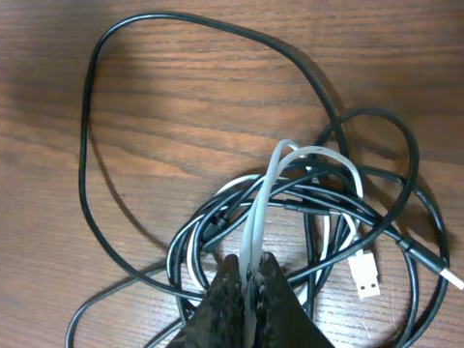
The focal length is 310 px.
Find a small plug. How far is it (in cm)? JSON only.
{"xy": [362, 266], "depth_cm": 18.2}
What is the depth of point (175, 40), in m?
0.230
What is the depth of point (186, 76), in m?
0.226
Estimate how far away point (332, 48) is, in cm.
20.0
